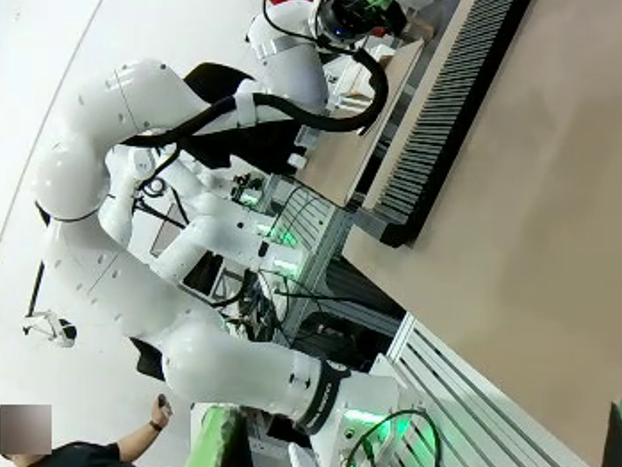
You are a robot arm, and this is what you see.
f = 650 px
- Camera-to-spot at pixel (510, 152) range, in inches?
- 28.9 inches.
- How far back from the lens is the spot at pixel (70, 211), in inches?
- 32.0 inches.
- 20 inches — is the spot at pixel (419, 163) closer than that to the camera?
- Nope.
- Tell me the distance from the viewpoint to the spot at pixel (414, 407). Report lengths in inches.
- 39.3 inches.
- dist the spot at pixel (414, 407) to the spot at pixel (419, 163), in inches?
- 15.3 inches.
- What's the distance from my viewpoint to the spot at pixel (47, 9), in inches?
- 179.0 inches.
